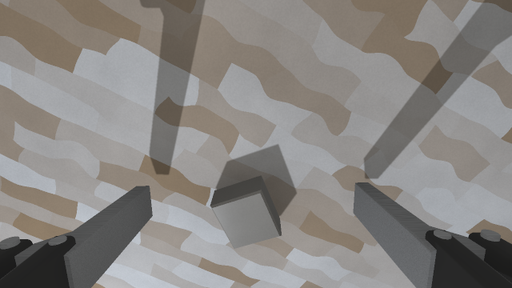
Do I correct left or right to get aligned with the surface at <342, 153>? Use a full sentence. Compared with the jaws, the surface at <342, 153> is off to the right.
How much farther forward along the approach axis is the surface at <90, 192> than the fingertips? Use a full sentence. In the pointing direction, the distance still to close between the jaws and the surface at <90, 192> is 1.4 cm.
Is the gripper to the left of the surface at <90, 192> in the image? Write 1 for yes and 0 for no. 0
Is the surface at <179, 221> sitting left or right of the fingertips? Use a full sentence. The lateral correction needed for the surface at <179, 221> is to the left.
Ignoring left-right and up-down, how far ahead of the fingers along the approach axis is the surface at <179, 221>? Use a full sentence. Depth-wise, along the approach, the surface at <179, 221> lies in front of the fingers by 1.8 cm.
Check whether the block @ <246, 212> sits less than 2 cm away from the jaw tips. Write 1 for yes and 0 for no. 1
